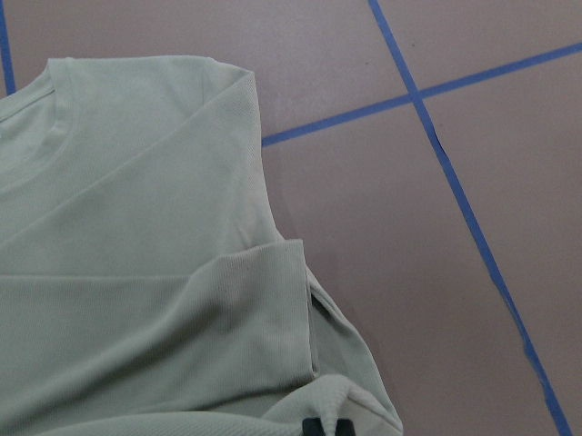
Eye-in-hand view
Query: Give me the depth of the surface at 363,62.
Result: approximately 440 millimetres
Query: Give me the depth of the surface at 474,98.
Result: approximately 425 millimetres
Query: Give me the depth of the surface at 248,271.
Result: approximately 373 millimetres
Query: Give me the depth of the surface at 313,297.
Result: approximately 371 millimetres
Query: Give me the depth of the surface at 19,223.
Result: approximately 394 millimetres
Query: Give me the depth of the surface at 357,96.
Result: approximately 429 millimetres
